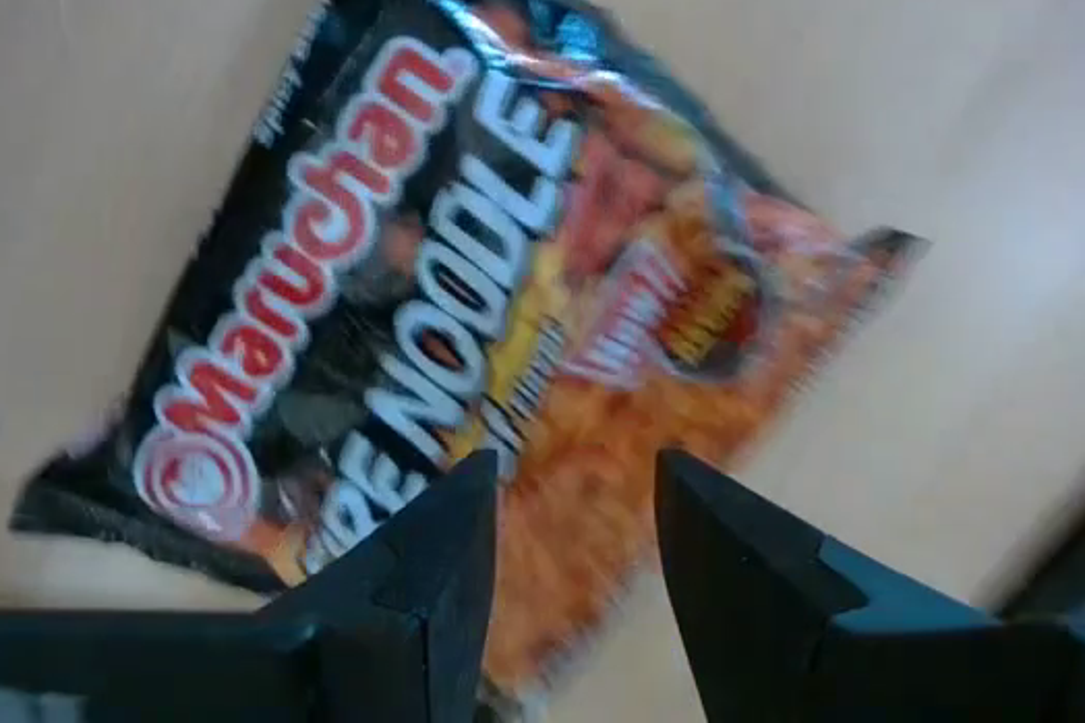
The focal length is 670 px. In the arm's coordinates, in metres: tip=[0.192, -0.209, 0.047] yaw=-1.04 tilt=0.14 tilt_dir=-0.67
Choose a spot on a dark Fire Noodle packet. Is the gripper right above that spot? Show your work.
Dark Fire Noodle packet: pixel (462, 361)
Where the gripper would land: (548, 422)
Error right in the picture ≈ -0.017 m
Error up in the picture ≈ 0.013 m
Picture right, in the arm's axes = (cos(yaw), sin(yaw)) = (cos(-1.04), sin(-1.04)) = (0.506, -0.862)
Picture up, in the arm's axes = (-sin(yaw), cos(yaw)) = (0.862, 0.506)
Move = error right × picture right + error up × picture up = -0.017 × (0.506, -0.862) + 0.013 × (0.862, 0.506) = (0.003, 0.021) m
Goal = tip + move = (0.192, -0.209) + (0.003, 0.021) = (0.195, -0.188) m
Distance to move = √(0.003² + 0.021²) = 0.021 m
Lined up (within 0.02 m)? 0.021 ≥ 0.02, so no
